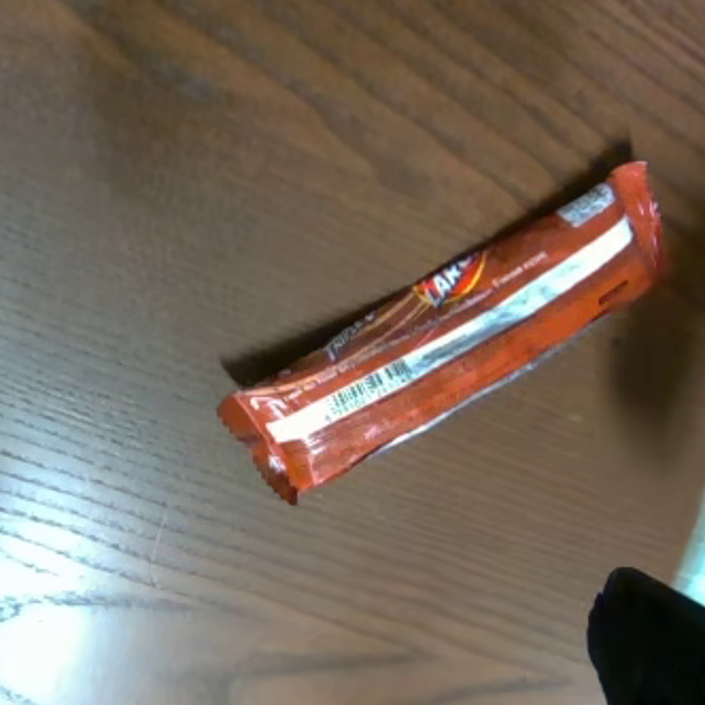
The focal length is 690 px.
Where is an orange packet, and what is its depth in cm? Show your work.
Pixel: (489, 315)
Opposite edges: (253, 455), (656, 216)
Apparent size = √((656 − 253)² + (455 − 216)²) = 469 px
True size ≈ 17.2 cm
Distance from the camera = focal length × true size ÷ apparent size = 690 × 17.2 ÷ 469 = 25.3 cm
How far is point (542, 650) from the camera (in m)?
0.33
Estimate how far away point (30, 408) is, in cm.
24.1
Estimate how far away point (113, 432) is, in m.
0.25
